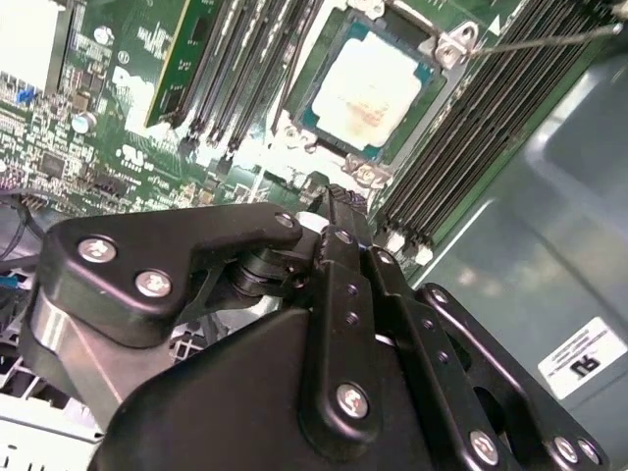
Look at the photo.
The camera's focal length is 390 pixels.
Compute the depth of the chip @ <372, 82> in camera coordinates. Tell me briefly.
Close to 18.4 cm.

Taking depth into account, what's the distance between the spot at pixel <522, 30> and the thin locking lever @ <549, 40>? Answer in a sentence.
That's roughly 1.4 cm.

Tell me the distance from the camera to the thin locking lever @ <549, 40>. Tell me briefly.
About 18.0 cm from the camera.

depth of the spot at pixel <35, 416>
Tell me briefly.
20.3 cm or so.

